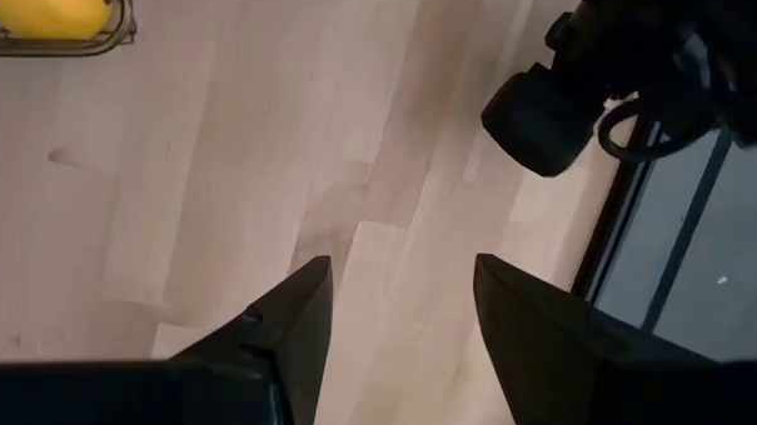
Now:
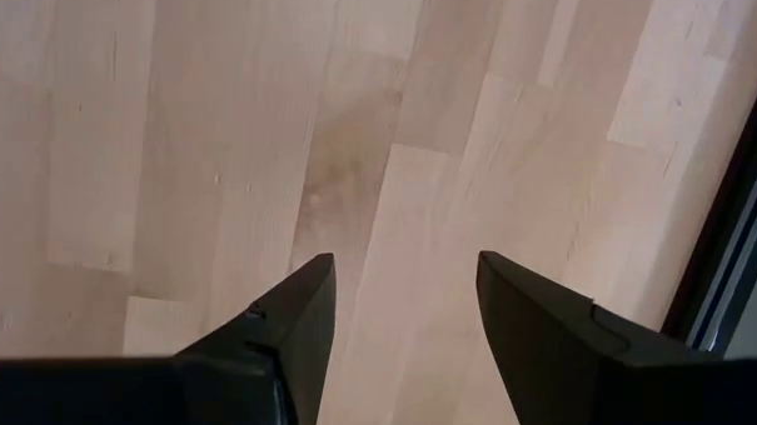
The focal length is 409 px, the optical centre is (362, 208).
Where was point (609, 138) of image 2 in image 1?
[511, 218]
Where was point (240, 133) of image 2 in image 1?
[252, 209]
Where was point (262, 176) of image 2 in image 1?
[265, 240]
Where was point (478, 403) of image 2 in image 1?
[414, 405]
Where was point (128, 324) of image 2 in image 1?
[157, 344]
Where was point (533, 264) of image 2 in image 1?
[456, 305]
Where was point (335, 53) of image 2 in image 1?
[323, 157]
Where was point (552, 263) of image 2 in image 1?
[470, 304]
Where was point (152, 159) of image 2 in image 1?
[186, 226]
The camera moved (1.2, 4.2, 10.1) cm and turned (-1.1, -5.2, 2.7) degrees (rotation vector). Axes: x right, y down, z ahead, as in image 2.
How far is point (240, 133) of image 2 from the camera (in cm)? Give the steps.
In image 1: (252, 209)
Lens distortion: small
With the camera's turn undone = (252, 209) rotated by (1.1, 5.2, -2.7) degrees = (291, 205)
Disparity in y = 205 - 133 = 72 px
Pixels from centre = 205 - 208 = -3 px
Depth = (focal length * move down - pixels from centre * move ahead) / disparity = (409 * 4.2 - (-3) * 10.1) / 72 = (1717.8 - (-30.3)) / 72 = 1748.1 / 72 = 24.3 cm
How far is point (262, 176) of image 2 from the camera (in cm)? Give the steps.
In image 1: (265, 240)
Lens distortion: small
With the camera's turn undone = (265, 240) rotated by (1.1, 5.2, -2.7) degrees = (305, 235)
Disparity in y = 235 - 176 = 59 px
Pixels from centre = 235 - 208 = 27 px
Depth = (focal length * move down - pixels from centre * move ahead) / disparity = (409 * 4.2 - 27 * 10.1) / 59 = (1717.8 - 272.7) / 59 = 1445.1 / 59 = 24.5 cm
